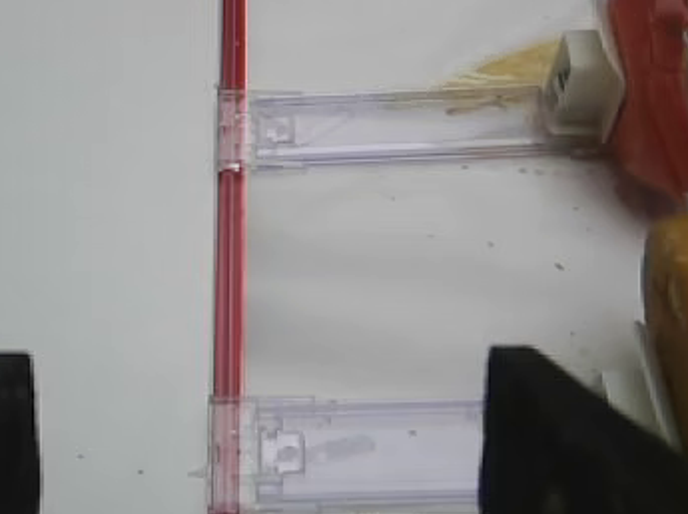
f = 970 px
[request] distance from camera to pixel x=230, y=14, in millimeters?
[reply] 416 mm.
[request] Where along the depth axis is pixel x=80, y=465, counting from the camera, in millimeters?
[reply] About 318 mm.
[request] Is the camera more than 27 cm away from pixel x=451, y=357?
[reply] yes
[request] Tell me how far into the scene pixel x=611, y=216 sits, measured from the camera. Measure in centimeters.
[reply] Approximately 37.4 cm.
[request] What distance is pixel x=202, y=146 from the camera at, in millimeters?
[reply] Roughly 382 mm from the viewpoint.
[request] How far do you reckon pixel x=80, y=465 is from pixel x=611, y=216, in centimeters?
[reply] 21.0 cm
